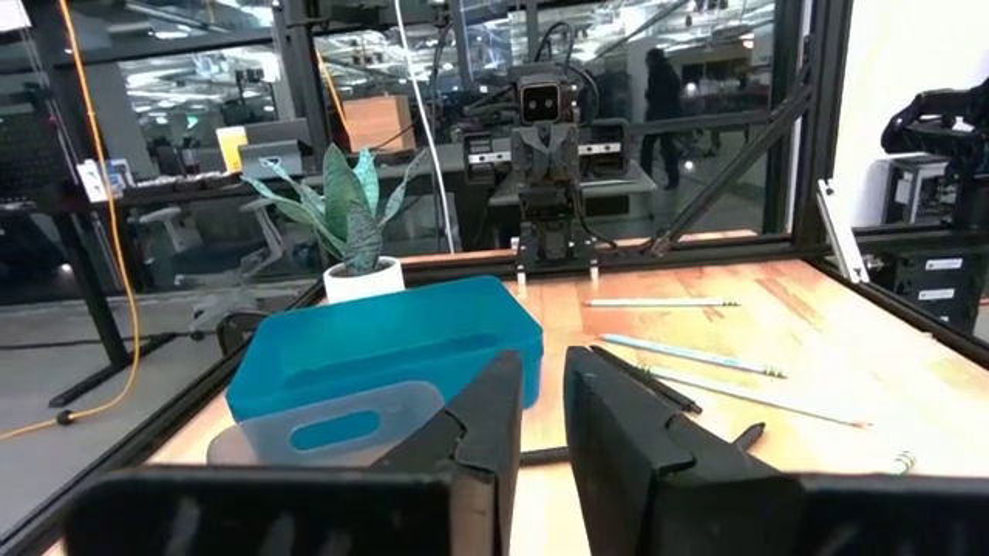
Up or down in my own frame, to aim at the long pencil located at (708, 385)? down
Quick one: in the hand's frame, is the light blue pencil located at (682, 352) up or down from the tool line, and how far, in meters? down 0.18
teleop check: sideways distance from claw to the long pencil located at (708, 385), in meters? right 0.17
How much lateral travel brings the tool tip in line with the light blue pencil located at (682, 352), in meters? right 0.17
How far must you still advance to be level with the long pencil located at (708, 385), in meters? 0.28
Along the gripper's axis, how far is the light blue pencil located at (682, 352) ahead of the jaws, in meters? 0.35
